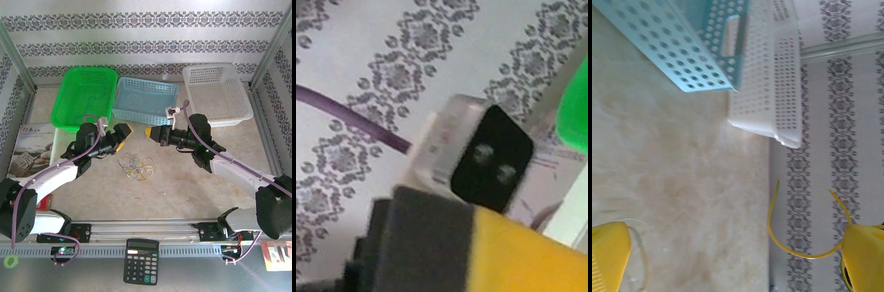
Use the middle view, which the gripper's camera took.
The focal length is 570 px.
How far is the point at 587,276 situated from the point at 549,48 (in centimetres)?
64.4

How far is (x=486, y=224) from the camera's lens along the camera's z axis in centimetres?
14.6

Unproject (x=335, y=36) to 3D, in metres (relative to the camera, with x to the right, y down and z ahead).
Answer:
(-0.119, -0.122, 0.690)

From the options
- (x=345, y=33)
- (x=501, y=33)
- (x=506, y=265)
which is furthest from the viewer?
(x=501, y=33)

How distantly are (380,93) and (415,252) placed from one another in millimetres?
568

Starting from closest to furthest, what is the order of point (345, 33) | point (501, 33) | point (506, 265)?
point (506, 265), point (345, 33), point (501, 33)

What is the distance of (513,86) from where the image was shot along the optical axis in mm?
750

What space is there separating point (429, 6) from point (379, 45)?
0.077 metres

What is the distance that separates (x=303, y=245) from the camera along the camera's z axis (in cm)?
70.4

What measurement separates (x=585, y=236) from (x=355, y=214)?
0.302 metres

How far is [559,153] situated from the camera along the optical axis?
600mm

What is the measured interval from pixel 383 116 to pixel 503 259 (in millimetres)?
574

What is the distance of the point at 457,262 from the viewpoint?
0.472 ft

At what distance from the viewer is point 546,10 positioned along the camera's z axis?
29.61 inches

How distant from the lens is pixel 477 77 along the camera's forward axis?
73.9 centimetres

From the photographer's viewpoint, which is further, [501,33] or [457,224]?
[501,33]

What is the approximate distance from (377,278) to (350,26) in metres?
0.570

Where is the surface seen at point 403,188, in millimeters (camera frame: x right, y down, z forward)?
(-11, 12, 165)

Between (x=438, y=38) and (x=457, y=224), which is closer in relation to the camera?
(x=457, y=224)

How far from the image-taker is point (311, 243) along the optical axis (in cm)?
70.6

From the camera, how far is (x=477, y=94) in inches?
29.16

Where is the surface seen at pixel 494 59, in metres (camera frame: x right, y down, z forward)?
(0.069, -0.108, 0.742)
